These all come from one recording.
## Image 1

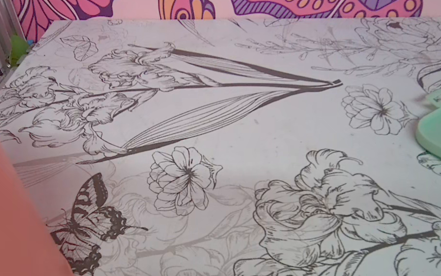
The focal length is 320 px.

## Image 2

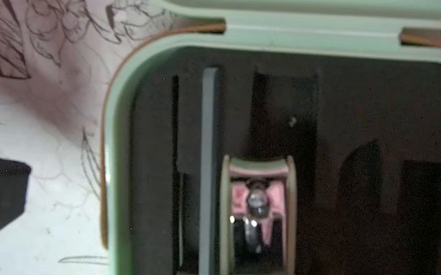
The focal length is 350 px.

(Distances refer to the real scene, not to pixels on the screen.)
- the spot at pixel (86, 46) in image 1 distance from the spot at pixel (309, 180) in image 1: 29.5 cm.
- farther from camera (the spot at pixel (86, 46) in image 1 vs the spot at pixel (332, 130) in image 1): The spot at pixel (86, 46) in image 1.
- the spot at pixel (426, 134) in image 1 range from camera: 28.2 cm.
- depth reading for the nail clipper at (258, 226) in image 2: 8.6 cm.
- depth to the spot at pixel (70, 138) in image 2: 12.6 cm.
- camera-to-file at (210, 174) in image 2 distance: 10.0 cm.
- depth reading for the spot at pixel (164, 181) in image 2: 10.6 cm.
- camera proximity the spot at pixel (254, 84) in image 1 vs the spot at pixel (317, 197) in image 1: The spot at pixel (317, 197) in image 1.
